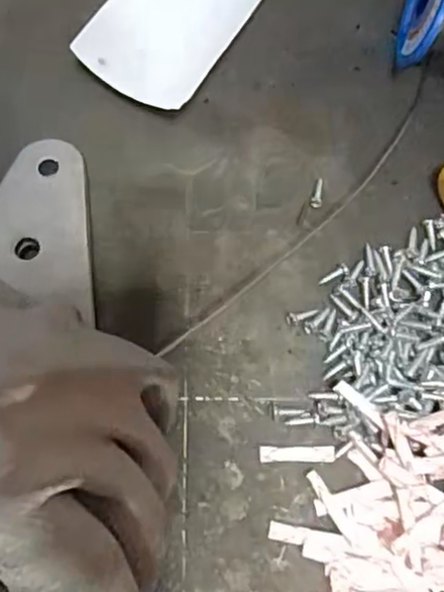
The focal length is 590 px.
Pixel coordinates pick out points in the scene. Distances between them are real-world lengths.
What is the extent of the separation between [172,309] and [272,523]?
8.7 cm

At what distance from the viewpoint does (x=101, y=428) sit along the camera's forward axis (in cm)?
15.3

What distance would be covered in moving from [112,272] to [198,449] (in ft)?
0.253

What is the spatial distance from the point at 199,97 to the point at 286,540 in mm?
184

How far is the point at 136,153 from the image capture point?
0.257 meters

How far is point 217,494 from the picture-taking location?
0.783 ft

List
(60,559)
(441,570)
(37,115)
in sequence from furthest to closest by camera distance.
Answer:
(37,115)
(441,570)
(60,559)

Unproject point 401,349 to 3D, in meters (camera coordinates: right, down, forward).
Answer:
(0.071, 0.019, 0.248)

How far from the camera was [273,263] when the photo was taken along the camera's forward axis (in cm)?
25.4

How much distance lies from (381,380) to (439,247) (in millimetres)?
64

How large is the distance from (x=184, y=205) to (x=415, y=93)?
125mm

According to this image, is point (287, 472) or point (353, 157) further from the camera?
point (353, 157)

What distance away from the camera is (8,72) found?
258 millimetres

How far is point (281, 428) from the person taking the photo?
9.56 inches

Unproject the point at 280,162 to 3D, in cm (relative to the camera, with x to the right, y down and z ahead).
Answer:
(2.6, -6.2, 26.3)

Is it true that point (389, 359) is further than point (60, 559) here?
Yes

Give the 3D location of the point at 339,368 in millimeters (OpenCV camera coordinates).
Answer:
(46, 26, 248)

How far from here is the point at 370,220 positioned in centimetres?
26.2

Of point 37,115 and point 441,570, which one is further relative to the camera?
point 37,115

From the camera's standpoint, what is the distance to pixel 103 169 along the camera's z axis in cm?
25.5

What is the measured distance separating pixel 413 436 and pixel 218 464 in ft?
0.243

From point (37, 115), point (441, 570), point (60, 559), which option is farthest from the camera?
point (37, 115)

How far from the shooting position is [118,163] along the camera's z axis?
0.256m
